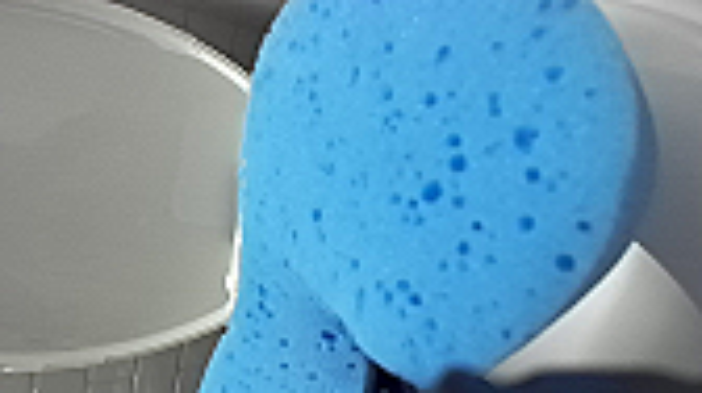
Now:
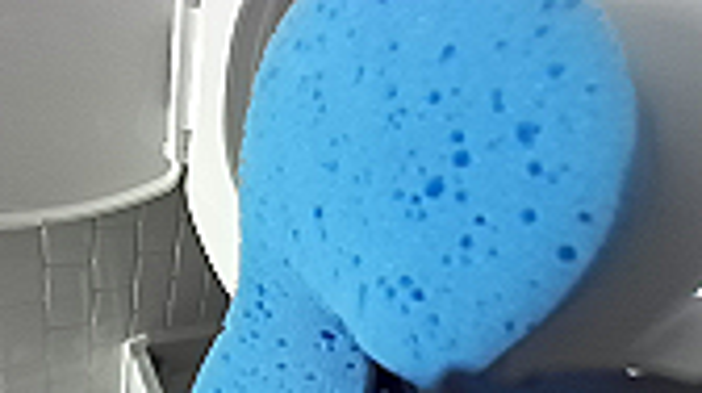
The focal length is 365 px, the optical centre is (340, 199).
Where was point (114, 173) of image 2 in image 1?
[177, 305]
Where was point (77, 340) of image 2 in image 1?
out of view
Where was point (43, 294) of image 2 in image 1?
out of view
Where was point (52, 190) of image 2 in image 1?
[117, 325]
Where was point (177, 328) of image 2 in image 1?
out of view
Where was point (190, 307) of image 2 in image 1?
out of view
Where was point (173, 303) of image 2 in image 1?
out of view
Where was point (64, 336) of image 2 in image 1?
out of view
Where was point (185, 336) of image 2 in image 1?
out of view
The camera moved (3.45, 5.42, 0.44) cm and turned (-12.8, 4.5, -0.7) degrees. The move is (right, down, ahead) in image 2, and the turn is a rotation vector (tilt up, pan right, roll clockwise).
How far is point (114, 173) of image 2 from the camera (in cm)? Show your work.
Match in image 1: (177, 305)
Lens distortion: small
Without the rotation = (177, 305) rotated by (12.8, -4.5, 0.7) degrees = (148, 221)
Disparity in y = 221 − 173 = 48 px
Pixels from centre = 221 − 199 = 22 px
Depth = (focal length × move down − pixels from centre × move ahead) ÷ disparity = (365 × 5.42 − 22 × 0.44) ÷ 48 = (1978.3 − 9.68) ÷ 48 = 1968.62 ÷ 48 = 41.0 cm
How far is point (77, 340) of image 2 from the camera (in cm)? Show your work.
Match in image 1: out of view, so can't triangulate
Depth by eye ≈ 77.9 cm
